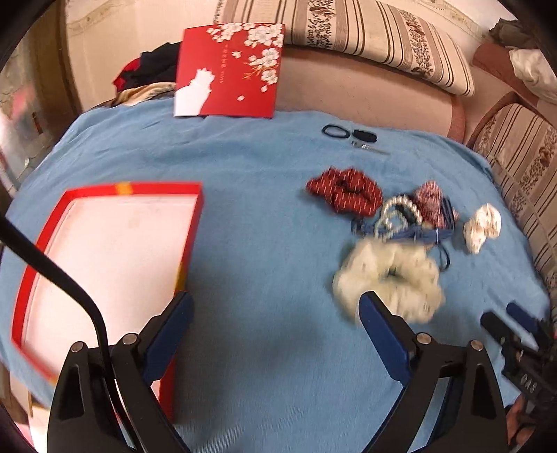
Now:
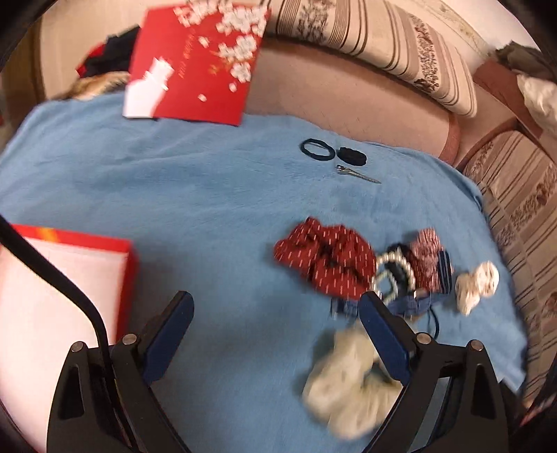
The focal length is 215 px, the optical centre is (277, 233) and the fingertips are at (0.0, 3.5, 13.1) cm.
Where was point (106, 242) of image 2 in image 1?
[179, 187]
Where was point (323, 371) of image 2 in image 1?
[347, 266]
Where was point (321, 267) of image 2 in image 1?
[340, 192]
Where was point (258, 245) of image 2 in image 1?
[295, 188]
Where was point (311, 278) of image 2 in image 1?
[333, 201]
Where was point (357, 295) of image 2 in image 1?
[367, 210]
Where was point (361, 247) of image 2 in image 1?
[368, 181]
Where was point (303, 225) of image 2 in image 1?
[325, 172]
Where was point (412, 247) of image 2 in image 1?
[416, 194]
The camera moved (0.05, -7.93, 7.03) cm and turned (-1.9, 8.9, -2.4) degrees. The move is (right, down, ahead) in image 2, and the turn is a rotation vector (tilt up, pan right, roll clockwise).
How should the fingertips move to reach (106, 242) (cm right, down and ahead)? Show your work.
In image 1: (179, 187)
Lens distortion: too large to triangulate
Depth by eye: about 14.4 cm
Right of the camera: about -15.0 cm
Down from the camera: about 0.8 cm
From the fingertips = (right, down, depth) - fingertips = (-15.0, 0.8, 14.4) - (0.0, 3.5, 13.1) = (-15.0, -2.7, 1.3) cm
Is that point where the fingertips would close? no
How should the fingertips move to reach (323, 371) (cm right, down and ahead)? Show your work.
In image 1: (347, 266)
Lens distortion: too large to triangulate
Depth by eye: about 13.7 cm
Right of the camera: about 3.5 cm
Down from the camera: about 10.5 cm
From the fingertips = (right, down, depth) - fingertips = (3.5, 10.5, 13.7) - (0.0, 3.5, 13.1) = (3.5, 7.0, 0.6) cm
Is that point where the fingertips would close? no
